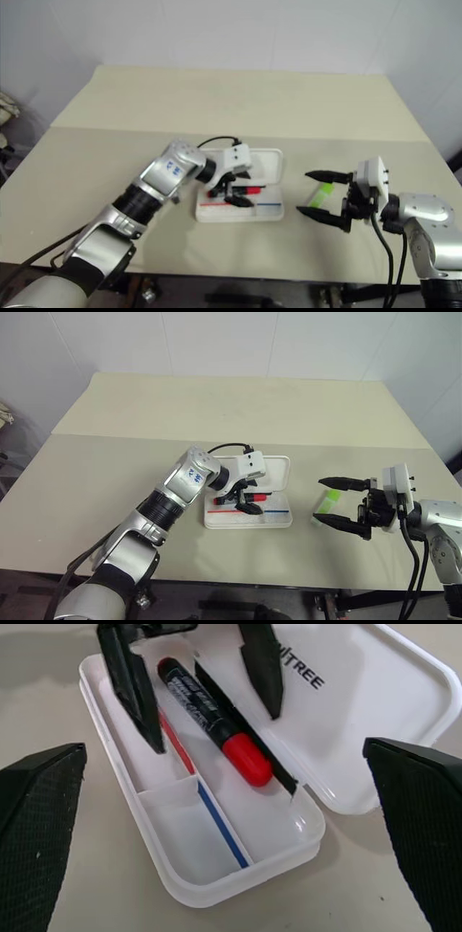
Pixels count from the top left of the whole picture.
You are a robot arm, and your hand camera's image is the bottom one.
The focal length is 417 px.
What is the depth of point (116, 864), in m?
0.205
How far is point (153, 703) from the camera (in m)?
0.209
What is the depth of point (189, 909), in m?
0.189
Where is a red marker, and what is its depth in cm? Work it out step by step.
Location: (214, 723)
Edge pixels: (203, 731), (224, 714)
Span in pixels = √((224 - 203)² + (731 - 714)²) = 27 px
Real span ≈ 1.7 cm
Distance = focal length · real span / span in pixels = 417 · 1.7 / 27 = 26.3 cm
